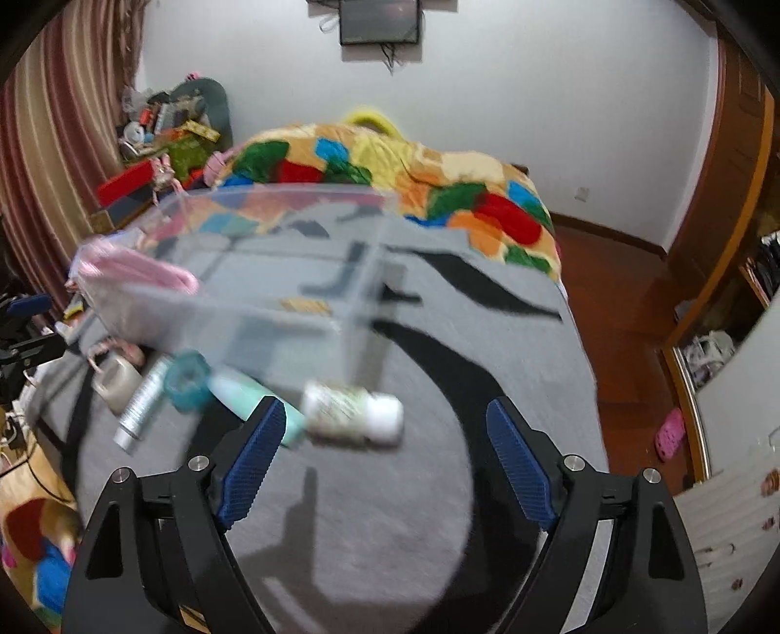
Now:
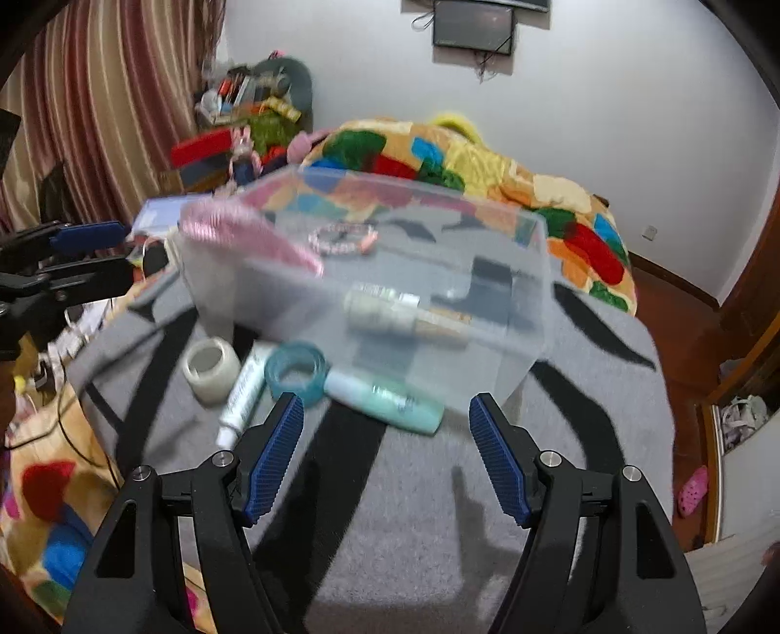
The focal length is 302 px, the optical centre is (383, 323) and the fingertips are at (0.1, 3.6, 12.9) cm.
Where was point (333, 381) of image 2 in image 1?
[213, 383]
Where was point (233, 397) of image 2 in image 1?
[129, 405]
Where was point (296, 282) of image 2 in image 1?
[173, 300]
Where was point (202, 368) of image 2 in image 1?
[109, 385]
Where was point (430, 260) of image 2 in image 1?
[308, 255]
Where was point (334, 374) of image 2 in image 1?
[213, 377]
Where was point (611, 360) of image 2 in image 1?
[504, 318]
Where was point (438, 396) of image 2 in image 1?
[296, 382]
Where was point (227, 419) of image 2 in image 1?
[124, 423]
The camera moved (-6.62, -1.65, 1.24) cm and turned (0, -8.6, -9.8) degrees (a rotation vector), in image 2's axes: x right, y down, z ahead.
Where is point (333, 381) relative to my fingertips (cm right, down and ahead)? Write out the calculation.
Match in image 1: (213, 383)
Lens distortion: too large to triangulate
Depth ≈ 17.2 cm
Right of the camera = (x - centre x) × depth / focal length = (333 - 383) × 17.2 / 302 = -2.8 cm
Down from the camera = (y - centre y) × depth / focal length = (381 - 323) × 17.2 / 302 = 3.3 cm
Offset = (right, down, depth) - fingertips = (-2.8, 3.3, 17.2) - (0.1, 3.6, 12.9) = (-2.9, -0.3, 4.3) cm
Between the fingers? no
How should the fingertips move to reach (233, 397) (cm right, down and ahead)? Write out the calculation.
Match in image 1: (129, 405)
Lens distortion: too large to triangulate
Depth ≈ 16.1 cm
Right of the camera ≈ -9.0 cm
Down from the camera ≈ 4.4 cm
Offset = (right, down, depth) - fingertips = (-9.0, 4.4, 16.1) - (0.1, 3.6, 12.9) = (-9.1, 0.8, 3.2) cm
Between the fingers? no
